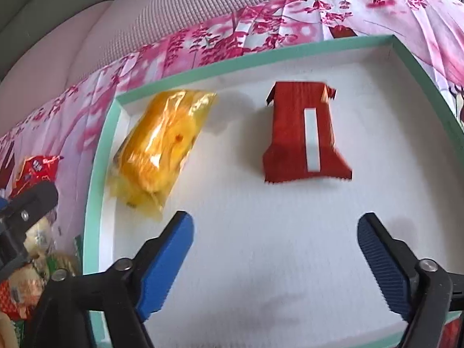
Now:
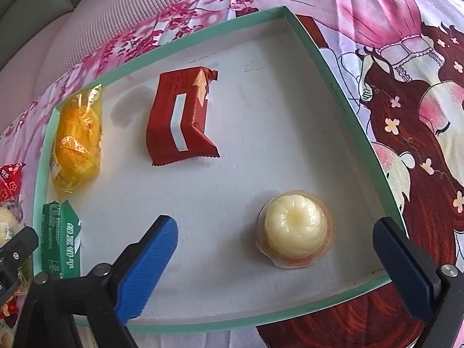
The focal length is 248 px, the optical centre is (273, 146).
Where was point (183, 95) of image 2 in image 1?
[312, 111]
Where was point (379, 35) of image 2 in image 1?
[463, 75]
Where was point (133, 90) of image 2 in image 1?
[223, 93]
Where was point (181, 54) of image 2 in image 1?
[286, 64]
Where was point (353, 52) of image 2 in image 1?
[447, 89]
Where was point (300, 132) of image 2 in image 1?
[419, 162]
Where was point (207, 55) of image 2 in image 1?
[311, 70]
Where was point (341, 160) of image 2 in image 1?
[453, 190]
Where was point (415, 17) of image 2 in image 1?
out of view
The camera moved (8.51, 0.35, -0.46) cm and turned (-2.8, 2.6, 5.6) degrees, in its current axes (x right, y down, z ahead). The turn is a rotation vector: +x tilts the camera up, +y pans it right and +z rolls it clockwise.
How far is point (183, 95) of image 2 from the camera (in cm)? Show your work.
Match in image 1: (312, 111)
Lens distortion: too large to triangulate
Depth by eye ≈ 17.6 cm
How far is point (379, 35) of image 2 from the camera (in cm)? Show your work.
Match in image 1: (463, 75)
Lens distortion: too large to triangulate
Depth by eye ≈ 21.4 cm
